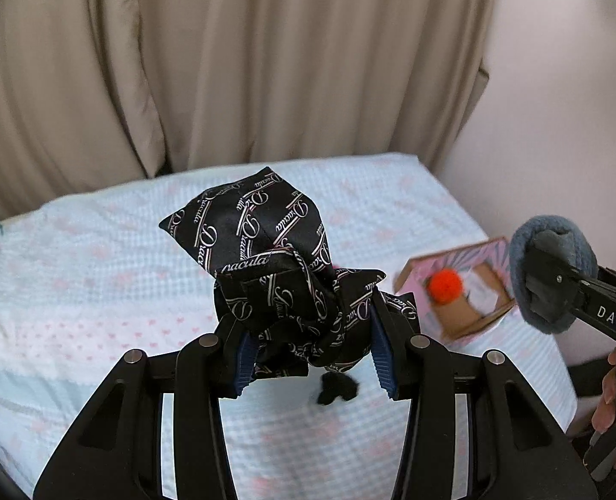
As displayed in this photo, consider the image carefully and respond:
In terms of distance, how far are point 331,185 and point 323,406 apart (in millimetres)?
484

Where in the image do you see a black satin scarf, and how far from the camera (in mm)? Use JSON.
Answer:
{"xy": [272, 271], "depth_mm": 84}

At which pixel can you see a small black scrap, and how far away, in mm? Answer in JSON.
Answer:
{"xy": [336, 389], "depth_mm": 360}

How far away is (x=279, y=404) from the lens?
34.7 cm

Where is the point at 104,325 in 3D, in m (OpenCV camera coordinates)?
(-0.368, 0.146, 0.359)

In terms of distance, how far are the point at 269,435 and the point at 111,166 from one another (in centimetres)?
70.8

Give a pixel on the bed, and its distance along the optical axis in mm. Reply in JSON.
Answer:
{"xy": [101, 297], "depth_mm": 384}

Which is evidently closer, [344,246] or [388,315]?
[388,315]

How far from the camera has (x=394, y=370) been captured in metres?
0.067

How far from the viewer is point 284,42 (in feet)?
1.610

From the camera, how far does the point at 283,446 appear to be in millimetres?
305

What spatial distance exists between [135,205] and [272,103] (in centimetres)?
43.9

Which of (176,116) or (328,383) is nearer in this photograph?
(328,383)

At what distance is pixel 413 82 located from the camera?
0.690 metres

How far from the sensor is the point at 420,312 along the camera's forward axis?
1.376 feet

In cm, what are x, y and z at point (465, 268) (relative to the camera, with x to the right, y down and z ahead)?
(34.5, 4.7, 50.6)

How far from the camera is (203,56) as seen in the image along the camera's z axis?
42.8cm

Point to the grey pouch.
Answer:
(552, 231)

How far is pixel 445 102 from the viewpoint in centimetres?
72.2

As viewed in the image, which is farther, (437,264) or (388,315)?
(437,264)

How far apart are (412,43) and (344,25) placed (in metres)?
0.223
